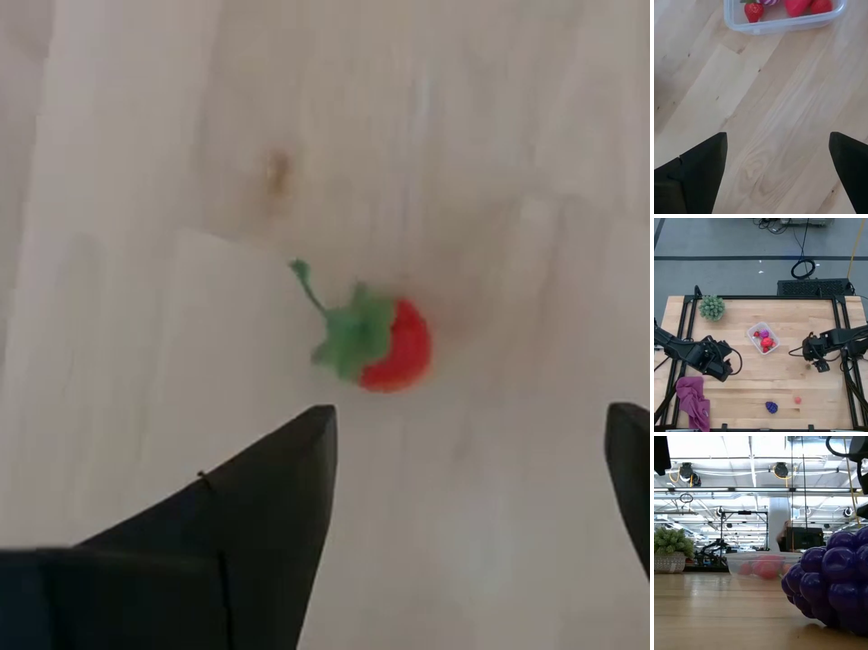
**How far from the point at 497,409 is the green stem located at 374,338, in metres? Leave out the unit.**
0.042

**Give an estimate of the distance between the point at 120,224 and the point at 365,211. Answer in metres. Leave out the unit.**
0.073

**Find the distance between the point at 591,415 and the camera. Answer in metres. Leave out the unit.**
0.161

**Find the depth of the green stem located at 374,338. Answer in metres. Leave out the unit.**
0.168

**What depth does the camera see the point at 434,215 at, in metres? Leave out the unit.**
0.163

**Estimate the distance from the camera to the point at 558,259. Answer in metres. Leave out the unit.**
0.157

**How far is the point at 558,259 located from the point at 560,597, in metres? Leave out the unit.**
0.104

